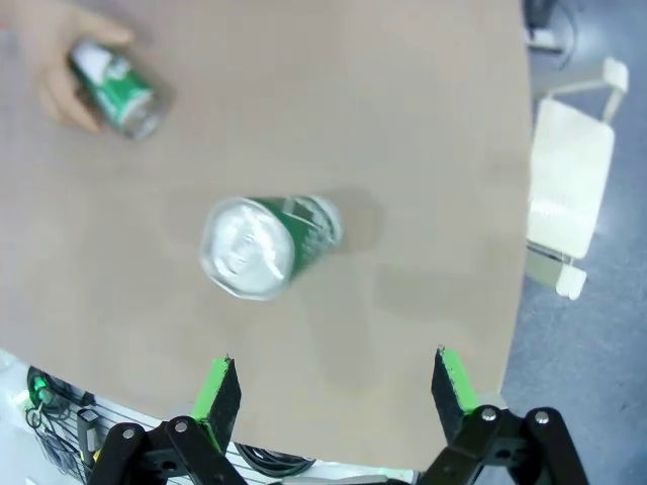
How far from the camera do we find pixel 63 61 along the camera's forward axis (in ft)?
0.908

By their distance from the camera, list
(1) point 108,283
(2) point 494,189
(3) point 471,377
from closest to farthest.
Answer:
(2) point 494,189, (3) point 471,377, (1) point 108,283

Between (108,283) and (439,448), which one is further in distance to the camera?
(108,283)

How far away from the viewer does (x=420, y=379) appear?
1.045 ft

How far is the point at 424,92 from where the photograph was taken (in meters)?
0.277

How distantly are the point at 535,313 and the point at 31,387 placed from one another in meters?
1.442

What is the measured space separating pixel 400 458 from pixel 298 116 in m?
0.351

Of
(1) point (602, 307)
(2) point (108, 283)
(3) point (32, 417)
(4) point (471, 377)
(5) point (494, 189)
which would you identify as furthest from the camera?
(1) point (602, 307)

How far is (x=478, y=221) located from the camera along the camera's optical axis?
0.935 ft

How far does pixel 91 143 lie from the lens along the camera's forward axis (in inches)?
14.31

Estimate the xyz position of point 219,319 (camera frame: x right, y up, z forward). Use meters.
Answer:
(-0.103, -0.075, 0.356)

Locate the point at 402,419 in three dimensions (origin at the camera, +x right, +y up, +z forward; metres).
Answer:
(0.079, -0.172, 0.329)

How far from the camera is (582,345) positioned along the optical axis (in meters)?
1.036

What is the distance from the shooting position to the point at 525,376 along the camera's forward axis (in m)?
1.088

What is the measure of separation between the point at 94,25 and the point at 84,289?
12.44 inches

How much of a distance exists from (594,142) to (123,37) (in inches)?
32.57

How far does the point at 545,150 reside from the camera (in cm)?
63.7

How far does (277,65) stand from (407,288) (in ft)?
0.748

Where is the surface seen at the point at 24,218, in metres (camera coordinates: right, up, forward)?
(-0.441, 0.039, 0.418)

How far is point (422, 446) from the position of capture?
32.9cm

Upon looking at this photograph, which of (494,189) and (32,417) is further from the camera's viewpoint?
(32,417)

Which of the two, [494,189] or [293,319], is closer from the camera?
[494,189]

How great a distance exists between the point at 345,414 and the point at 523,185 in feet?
0.889
